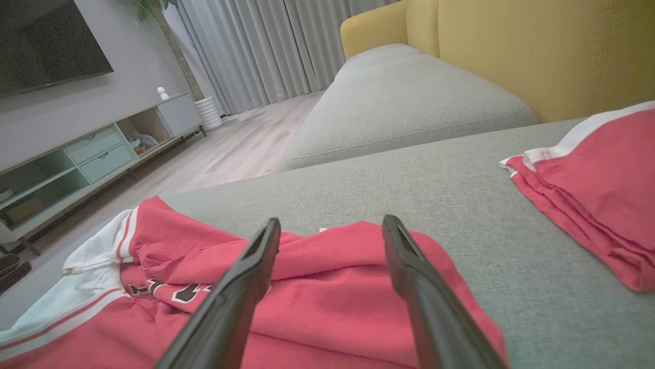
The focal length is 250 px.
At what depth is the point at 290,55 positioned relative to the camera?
3.30 meters

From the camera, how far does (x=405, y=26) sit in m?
2.21

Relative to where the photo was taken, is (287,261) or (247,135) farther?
(247,135)

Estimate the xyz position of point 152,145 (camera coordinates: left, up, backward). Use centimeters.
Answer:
(169.3, 58.6, -241.0)

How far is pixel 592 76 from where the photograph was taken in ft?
1.26

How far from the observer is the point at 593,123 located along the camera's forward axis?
19.3cm

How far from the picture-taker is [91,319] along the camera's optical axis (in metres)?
0.21

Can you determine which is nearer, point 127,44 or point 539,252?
point 539,252

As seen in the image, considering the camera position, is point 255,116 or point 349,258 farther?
point 255,116

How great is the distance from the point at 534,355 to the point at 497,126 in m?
0.48

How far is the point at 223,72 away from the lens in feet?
11.54

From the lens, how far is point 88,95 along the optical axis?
203.8 cm

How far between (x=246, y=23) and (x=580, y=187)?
395.7 cm

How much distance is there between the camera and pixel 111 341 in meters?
0.19

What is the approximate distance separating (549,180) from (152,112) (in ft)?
9.67

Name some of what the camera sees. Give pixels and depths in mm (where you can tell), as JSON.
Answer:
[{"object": "low media cabinet", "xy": [97, 149], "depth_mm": 1815}, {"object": "mustard-yellow backrest", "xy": [552, 46], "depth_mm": 436}, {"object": "dark television", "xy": [46, 41]}]

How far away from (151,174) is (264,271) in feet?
8.71

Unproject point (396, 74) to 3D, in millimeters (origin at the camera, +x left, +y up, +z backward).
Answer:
(-244, 466, -891)
